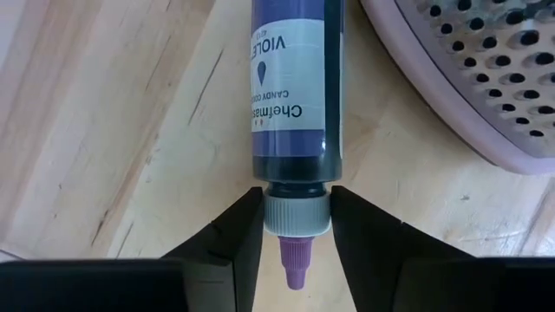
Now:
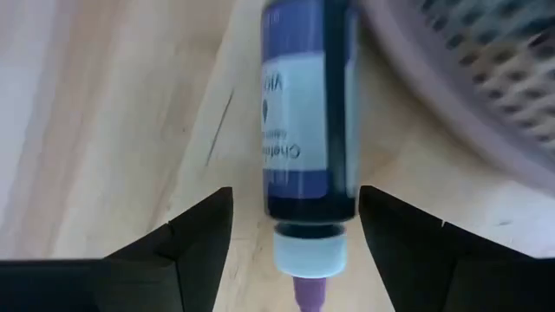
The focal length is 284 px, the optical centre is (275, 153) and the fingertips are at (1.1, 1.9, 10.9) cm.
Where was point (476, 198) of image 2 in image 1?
[443, 173]
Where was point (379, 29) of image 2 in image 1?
[373, 5]
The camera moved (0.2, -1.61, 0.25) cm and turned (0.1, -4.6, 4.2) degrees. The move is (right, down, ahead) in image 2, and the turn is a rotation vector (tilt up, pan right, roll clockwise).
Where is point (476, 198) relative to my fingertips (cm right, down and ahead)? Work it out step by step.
In image 1: (443, 173)
Lens distortion: small
With the camera's turn undone = (443, 173) rotated by (-0.1, 4.6, -4.2) degrees = (477, 161)
Disparity in y = 161 − 198 = -37 px
Pixels from centre = 161 − 153 = 8 px
Depth = (focal length × move down − pixels from centre × move ahead) / disparity = (284 × (-1.61) − 8 × 0.25) / (-37) = (-457.24 − 2) / (-37) = -459.24 / (-37) = 12.4 cm
Right of the camera = (x − centre x) × depth / focal length = (476 − 275) × 12.4 / 284 = 8.8 cm
Down from the camera = (y − centre y) × depth / focal length = (198 − 153) × 12.4 / 284 = 2.0 cm
Offset = (right, down, depth) − fingertips = (8.8, 2.0, 12.4) − (1.1, 1.9, 10.9) = (7.7, 0.1, 1.5) cm
If I closed now, would that point be between the fingertips? no
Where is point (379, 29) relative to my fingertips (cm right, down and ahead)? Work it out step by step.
In image 1: (373, 5)
Lens distortion: small
With the camera's turn undone = (373, 5) rotated by (-0.1, 4.6, -4.2) degrees = (388, -7)
Disparity in y = -7 − 29 = -36 px
Pixels from centre = -7 − 153 = -160 px
Depth = (focal length × move down − pixels from centre × move ahead) / disparity = (284 × (-1.61) − (-160) × 0.25) / (-36) = (-457.24 − (-40)) / (-36) = -417.24 / (-36) = 11.6 cm
Right of the camera = (x − centre x) × depth / focal length = (379 − 275) × 11.6 / 284 = 4.2 cm
Down from the camera = (y − centre y) × depth / focal length = (29 − 153) × 11.6 / 284 = -5.1 cm
Offset = (right, down, depth) − fingertips = (4.2, -5.1, 11.6) − (1.1, 1.9, 10.9) = (3.1, -7.0, 0.7) cm
If I closed now, would that point be between the fingertips? no
